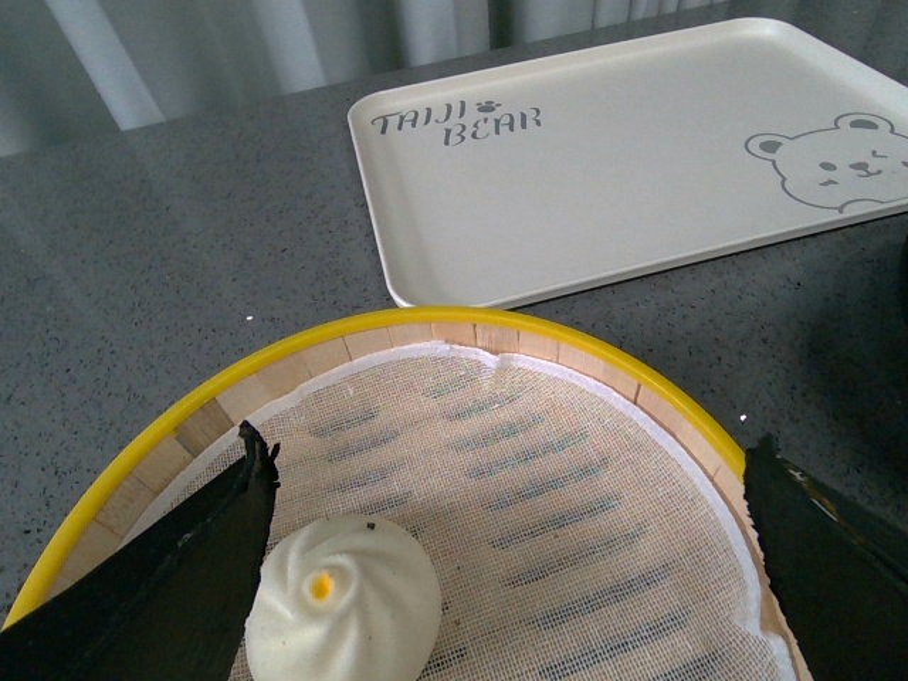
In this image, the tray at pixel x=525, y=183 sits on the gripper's right.
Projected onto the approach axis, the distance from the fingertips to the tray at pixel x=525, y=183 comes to 0.316 m.
